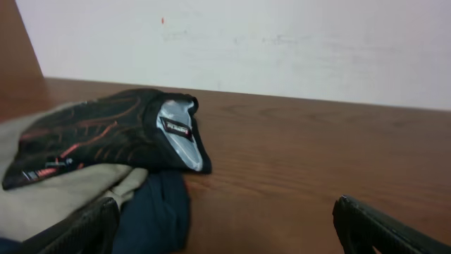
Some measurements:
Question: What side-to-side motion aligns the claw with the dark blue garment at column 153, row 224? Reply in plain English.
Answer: 7.3 centimetres to the left.

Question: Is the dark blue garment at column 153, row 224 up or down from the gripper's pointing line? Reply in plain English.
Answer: It's down.

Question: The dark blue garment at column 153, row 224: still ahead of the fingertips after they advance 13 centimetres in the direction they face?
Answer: No.

